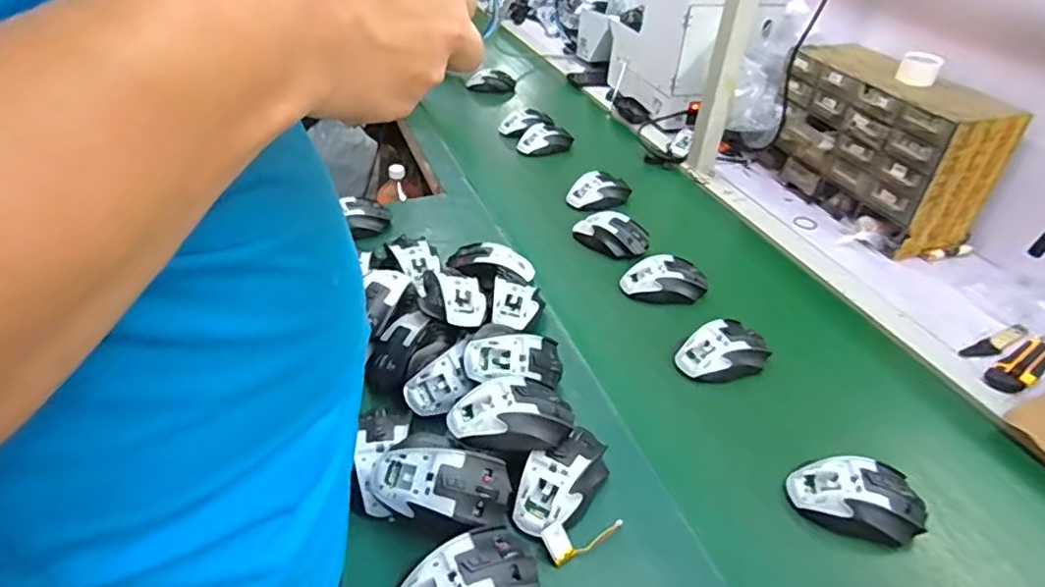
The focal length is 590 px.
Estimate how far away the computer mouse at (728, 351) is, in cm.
70.2
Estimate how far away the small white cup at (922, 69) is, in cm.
90.0
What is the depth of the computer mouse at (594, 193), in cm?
100.4
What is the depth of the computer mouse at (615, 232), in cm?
90.0
